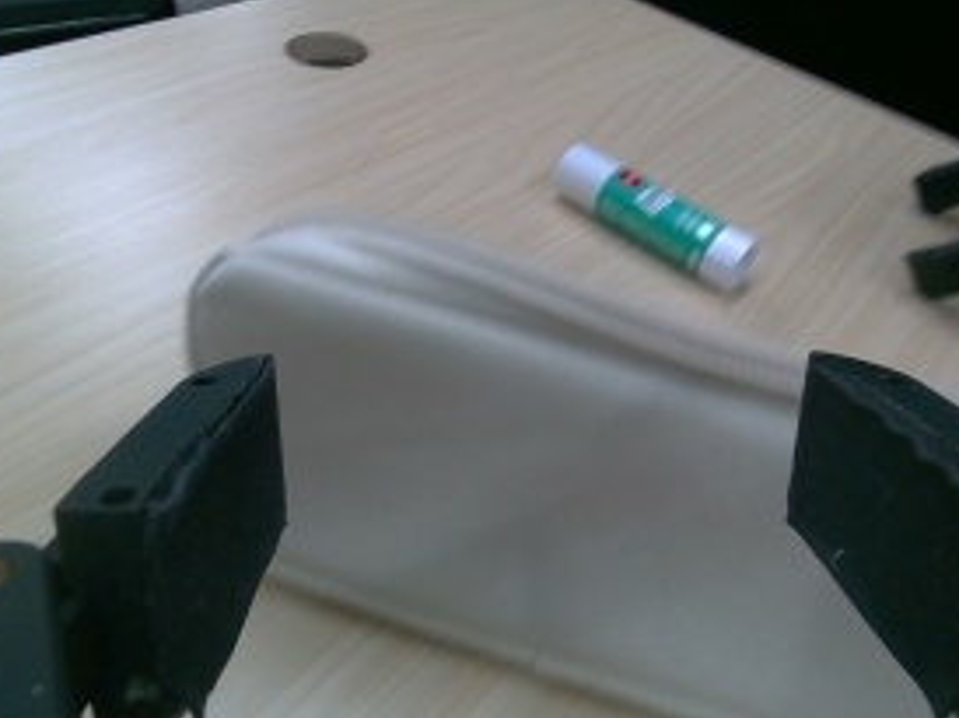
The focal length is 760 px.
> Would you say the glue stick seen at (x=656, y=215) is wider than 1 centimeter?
Yes.
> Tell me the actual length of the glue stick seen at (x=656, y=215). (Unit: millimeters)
Around 98 millimeters long.
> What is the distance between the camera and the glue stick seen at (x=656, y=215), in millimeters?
Its depth is about 335 millimeters.
